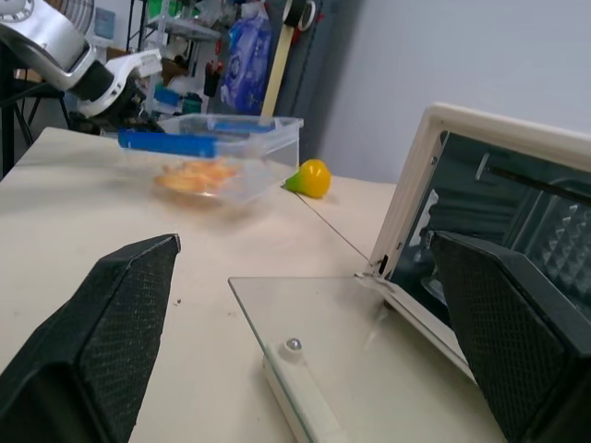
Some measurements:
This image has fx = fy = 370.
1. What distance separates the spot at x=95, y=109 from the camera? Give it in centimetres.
Looks like 43.3 centimetres.
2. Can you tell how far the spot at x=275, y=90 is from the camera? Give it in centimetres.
Somewhere near 111.2 centimetres.
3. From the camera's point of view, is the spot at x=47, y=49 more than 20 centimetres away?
Yes.
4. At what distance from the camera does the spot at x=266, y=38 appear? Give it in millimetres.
Roughly 1163 millimetres from the viewpoint.
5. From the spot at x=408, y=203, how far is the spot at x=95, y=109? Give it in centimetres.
That's roughly 37.1 centimetres.
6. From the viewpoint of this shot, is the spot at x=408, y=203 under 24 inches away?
Yes.
